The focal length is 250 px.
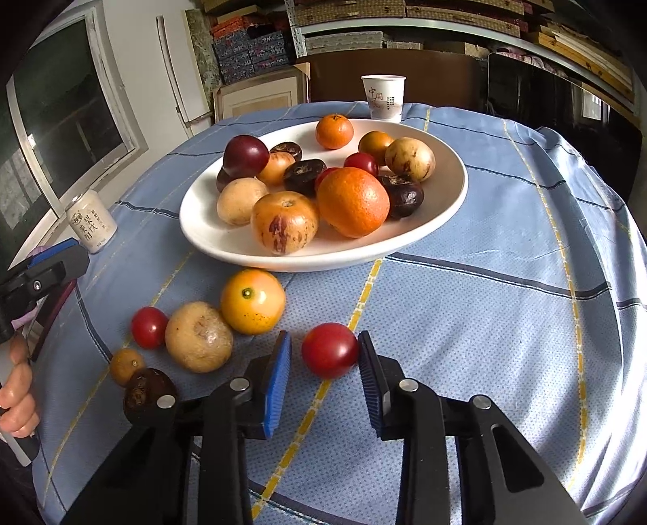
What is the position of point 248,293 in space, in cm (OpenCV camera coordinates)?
(-3.7, 0.9, 11.7)

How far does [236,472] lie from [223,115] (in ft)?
5.48

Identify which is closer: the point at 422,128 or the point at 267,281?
the point at 267,281

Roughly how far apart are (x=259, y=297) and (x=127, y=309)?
16.1 cm

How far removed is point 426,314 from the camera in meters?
0.14

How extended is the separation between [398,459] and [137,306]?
226mm

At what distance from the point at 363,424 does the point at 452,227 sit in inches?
6.13

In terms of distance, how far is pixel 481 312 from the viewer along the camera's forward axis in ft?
0.42

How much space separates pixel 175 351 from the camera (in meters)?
0.12

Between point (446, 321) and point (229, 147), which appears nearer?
point (446, 321)

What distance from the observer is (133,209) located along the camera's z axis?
1.026 ft

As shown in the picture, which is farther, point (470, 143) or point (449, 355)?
point (470, 143)

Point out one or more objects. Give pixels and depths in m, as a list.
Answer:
- small round red tomato (330, 349): 0.109 m

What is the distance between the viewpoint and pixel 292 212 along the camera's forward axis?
14.2 centimetres

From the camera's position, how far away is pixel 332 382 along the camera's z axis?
0.12 metres

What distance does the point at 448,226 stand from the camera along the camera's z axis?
0.18 metres

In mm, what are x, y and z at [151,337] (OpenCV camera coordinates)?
(-114, 41, 131)

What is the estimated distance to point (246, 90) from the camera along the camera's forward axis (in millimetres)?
1076
